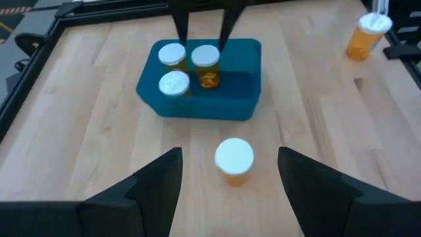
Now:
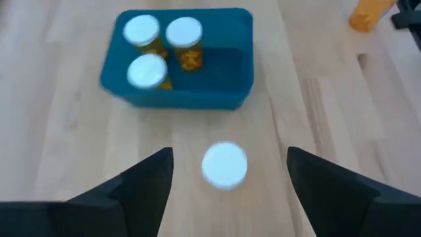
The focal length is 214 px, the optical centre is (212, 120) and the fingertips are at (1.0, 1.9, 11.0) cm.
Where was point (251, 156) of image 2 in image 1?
[258, 158]
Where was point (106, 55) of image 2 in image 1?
[143, 71]
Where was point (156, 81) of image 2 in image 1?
[181, 90]
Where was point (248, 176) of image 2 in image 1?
[255, 176]
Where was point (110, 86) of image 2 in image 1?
[143, 95]
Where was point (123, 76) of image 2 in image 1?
[154, 87]
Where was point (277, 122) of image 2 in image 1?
[282, 131]
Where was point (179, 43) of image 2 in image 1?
[200, 63]
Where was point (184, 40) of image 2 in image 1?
[204, 61]
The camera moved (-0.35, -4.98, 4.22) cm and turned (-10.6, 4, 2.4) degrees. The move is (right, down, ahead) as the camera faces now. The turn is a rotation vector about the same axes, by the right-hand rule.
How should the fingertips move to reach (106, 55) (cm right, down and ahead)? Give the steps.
Match in image 1: (143, 71)
Lens distortion: small
Without the rotation = (143, 71) rotated by (10.6, -4, -2.4) degrees = (118, 29)
Disparity in y = 29 - 55 = -26 px
Pixels from centre = 29 - 120 = -91 px
Depth = (focal length * move down - pixels from centre * move ahead) / disparity = (214 * (-4.98) - (-91) * 4.22) / (-26) = (-1065.72 - (-384.02)) / (-26) = -681.7 / (-26) = 26.2 cm
Right of the camera = (x - centre x) * depth / focal length = (106 - 212) * 26.2 / 214 = -13.0 cm
Down from the camera = (y - centre y) * depth / focal length = (55 - 120) * 26.2 / 214 = -8.0 cm
Offset = (right, down, depth) - fingertips = (-13.0, -8.0, 26.2) - (1.0, 1.9, 11.0) = (-14.0, -9.9, 15.2) cm
Between the fingers? no
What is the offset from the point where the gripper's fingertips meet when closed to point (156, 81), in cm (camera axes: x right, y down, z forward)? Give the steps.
Match in image 1: (181, 90)
Lens distortion: small
Without the rotation = (181, 90) rotated by (10.6, -4, -2.4) degrees = (162, 49)
Disparity in y = 49 - 81 = -32 px
Pixels from centre = 49 - 120 = -71 px
Depth = (focal length * move down - pixels from centre * move ahead) / disparity = (214 * (-4.98) - (-71) * 4.22) / (-32) = (-1065.72 - (-299.62)) / (-32) = -766.1 / (-32) = 23.9 cm
Right of the camera = (x - centre x) * depth / focal length = (156 - 212) * 23.9 / 214 = -6.3 cm
Down from the camera = (y - centre y) * depth / focal length = (81 - 120) * 23.9 / 214 = -4.4 cm
Offset = (right, down, depth) - fingertips = (-6.3, -4.4, 23.9) - (1.0, 1.9, 11.0) = (-7.3, -6.3, 12.9) cm
Between the fingers? no
